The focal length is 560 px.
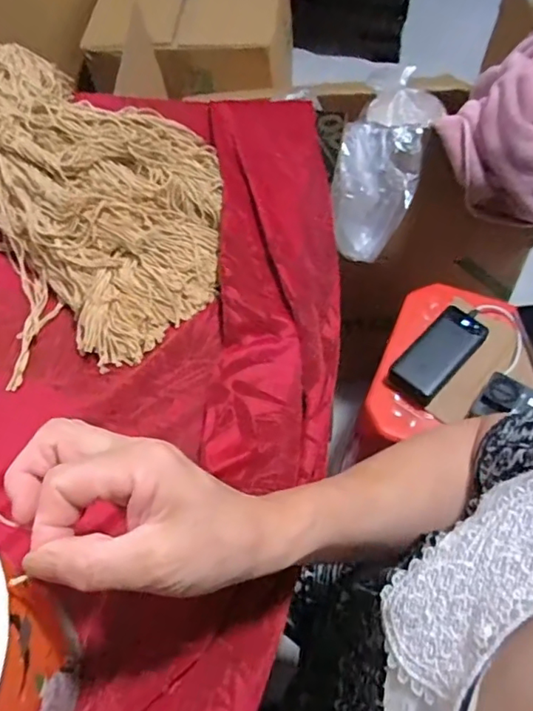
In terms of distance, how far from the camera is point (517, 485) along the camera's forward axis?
0.938 feet

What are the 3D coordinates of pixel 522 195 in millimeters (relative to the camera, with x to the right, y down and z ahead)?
(364, -227, 769)

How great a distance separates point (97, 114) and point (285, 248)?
0.738 ft

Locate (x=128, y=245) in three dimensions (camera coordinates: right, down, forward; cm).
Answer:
(-11.6, -9.4, 48.5)

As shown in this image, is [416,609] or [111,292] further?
[111,292]

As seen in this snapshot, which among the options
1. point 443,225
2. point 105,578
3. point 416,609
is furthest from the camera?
point 443,225

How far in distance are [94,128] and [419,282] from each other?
2.254ft

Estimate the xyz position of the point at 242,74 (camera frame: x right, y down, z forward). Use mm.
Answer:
(-56, -679, 1349)

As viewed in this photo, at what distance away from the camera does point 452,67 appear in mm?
2495

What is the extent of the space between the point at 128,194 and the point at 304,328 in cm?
19.0

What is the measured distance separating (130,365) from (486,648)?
0.33 metres

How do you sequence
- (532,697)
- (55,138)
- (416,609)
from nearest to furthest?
(532,697) → (416,609) → (55,138)

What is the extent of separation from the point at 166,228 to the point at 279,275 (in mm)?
108

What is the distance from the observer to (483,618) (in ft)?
0.82

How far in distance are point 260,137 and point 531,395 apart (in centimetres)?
49.1

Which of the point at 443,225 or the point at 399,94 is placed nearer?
the point at 443,225

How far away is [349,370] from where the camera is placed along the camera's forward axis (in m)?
1.24

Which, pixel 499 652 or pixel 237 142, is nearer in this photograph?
pixel 499 652

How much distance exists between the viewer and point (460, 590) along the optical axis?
0.27 m

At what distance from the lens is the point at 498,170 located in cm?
76.3

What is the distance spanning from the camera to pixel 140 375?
0.45 metres

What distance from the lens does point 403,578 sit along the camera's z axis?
0.31m

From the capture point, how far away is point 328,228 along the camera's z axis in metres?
0.53
